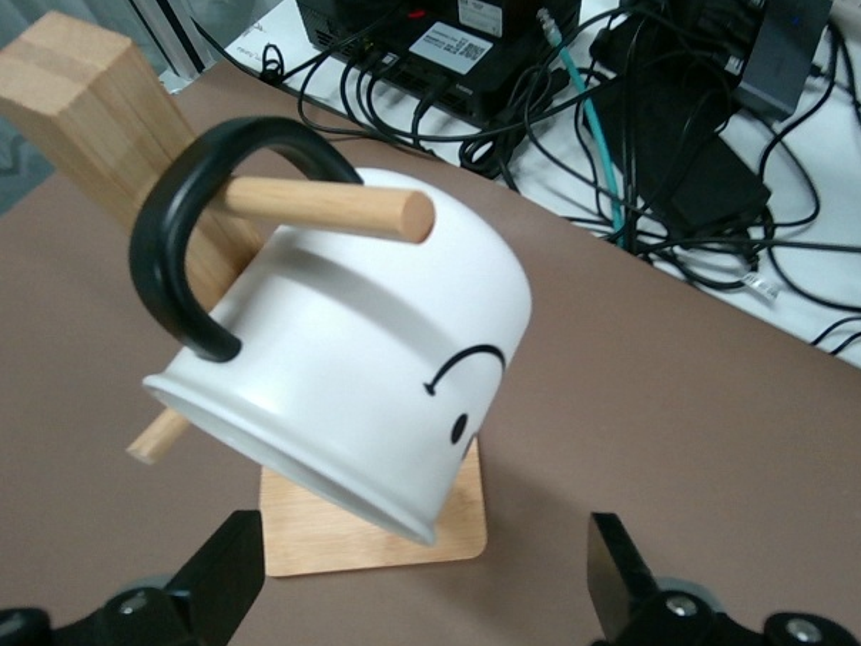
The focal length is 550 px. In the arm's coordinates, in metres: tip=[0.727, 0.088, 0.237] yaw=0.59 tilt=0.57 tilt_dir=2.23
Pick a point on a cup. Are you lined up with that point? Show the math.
Cup: pixel (357, 385)
Where the gripper would land: (425, 543)
Gap right in the picture ≈ -0.012 m
Gap up in the picture ≈ 0.029 m
Picture right, in the arm's axes = (cos(yaw), sin(yaw)) = (cos(0.59), sin(0.59)) = (0.831, 0.556)
Picture up, in the arm's axes = (-sin(yaw), cos(yaw)) = (-0.556, 0.831)
Move = gap right * picture right + gap up * picture up = -0.012 * (0.831, 0.556) + 0.029 * (-0.556, 0.831) = (-0.026, 0.017) m
Target = tip + move = (0.727, 0.088) + (-0.026, 0.017) = (0.701, 0.105) m
Distance to move = sqrt((-0.026)^2 + 0.017^2) = 0.031 m
Lined up (within 0.02 m)? 0.031 >= 0.02, so no
